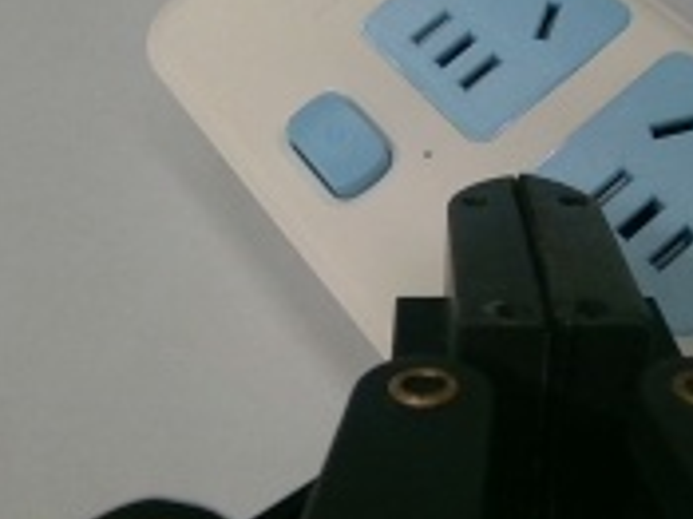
1. In terms of distance to the camera, which is greater: the blue switch button near <342, 140> or the spot at <556, 200>? Format: JSON
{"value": "blue switch button near <342, 140>"}
2. Depth reading at the spot at <295, 184>? Measure in cm. Format: JSON
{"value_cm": 13.9}
3. How far away from the viewer does the spot at <394, 1> sit? Measure in cm. Format: JSON
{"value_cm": 14.5}
4. What depth would a depth sensor at the camera report for the spot at <548, 33>? Measure in cm. Format: JSON
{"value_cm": 13.4}
